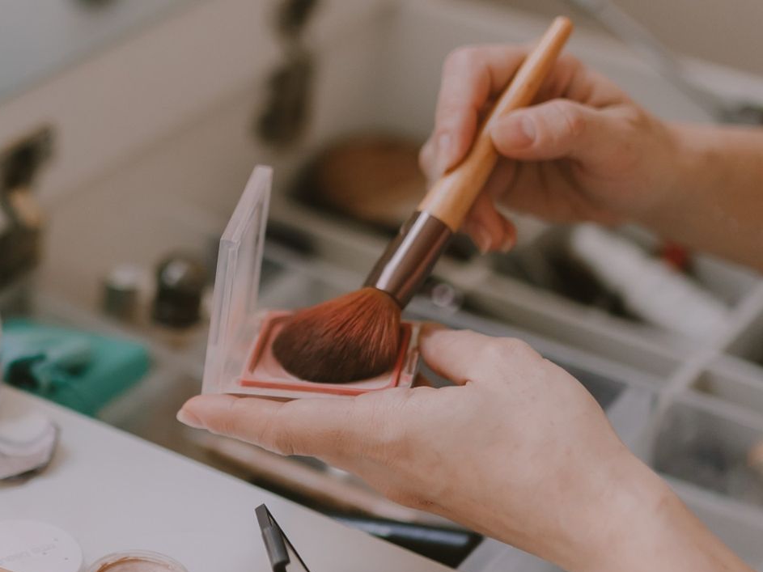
From the camera, how far is the surface at (569, 458) (centimeters)? Return JSON.
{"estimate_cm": 51.3}
From the surface at (59, 32), how far is the open compact lid @ (238, 284) (centimeters)? Return JSON.
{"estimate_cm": 29.5}
Please give distance of the makeup brush @ (409, 256) from the pink powder pan @ (287, 382). In centimeters, please. Return JSON.
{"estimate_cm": 6.9}
Please tell me the depth of the pink powder pan as seen from the camera. In centimeters, please. Return JSON.
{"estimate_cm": 57.2}
Looking at this photo, is the surface at (59, 32) farther from the camera than the surface at (658, 146)? Return JSON.
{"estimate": true}
At what distance from the camera does the open compact lid @ (238, 284) appear (centimeters)? Return JSON.
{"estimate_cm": 58.0}
Find out if the makeup brush @ (409, 256) is farther than 100 cm from the camera
Return JSON.
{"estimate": false}
For this image, determine the depth of the surface at (464, 461). In centimeters, please. Return JSON.
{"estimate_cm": 52.2}
